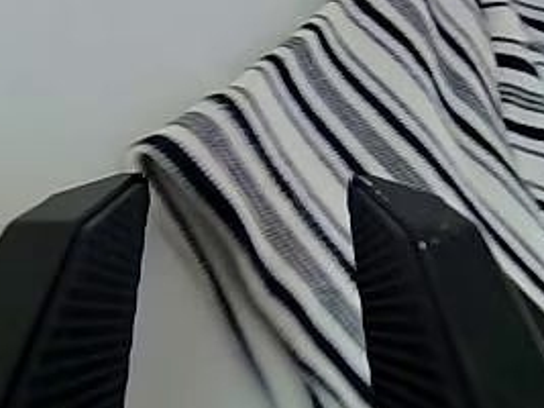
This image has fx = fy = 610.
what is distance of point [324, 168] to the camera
Maybe 13.0 cm.

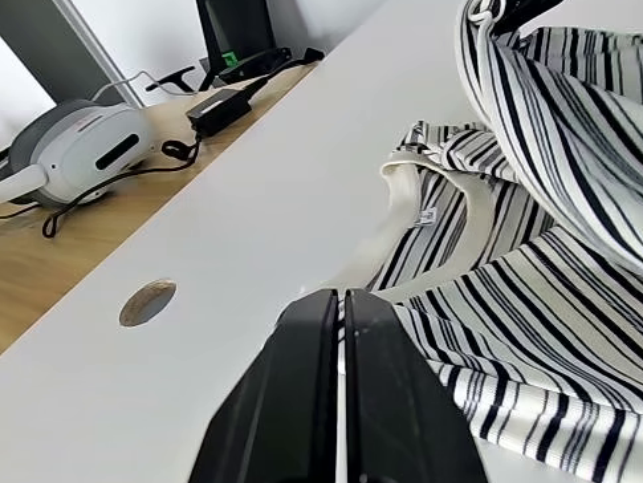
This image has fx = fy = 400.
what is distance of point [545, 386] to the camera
Maybe 14.4 cm.

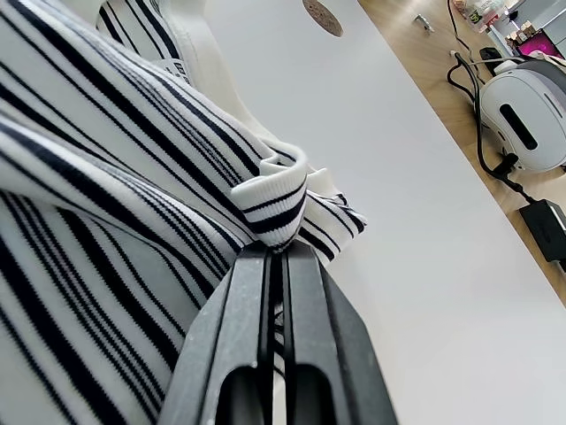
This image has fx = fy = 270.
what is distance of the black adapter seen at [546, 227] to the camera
Maybe 34.2 cm.

